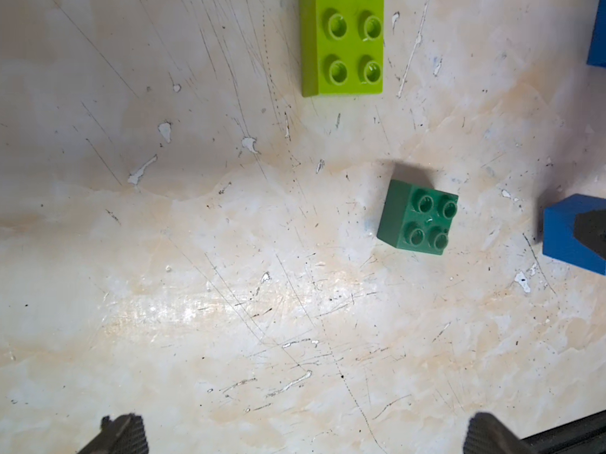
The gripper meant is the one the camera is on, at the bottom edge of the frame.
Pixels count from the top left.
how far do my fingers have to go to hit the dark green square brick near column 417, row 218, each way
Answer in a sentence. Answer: The move is 6.0 cm to the right, 1.0 cm up and 10.6 cm forward.
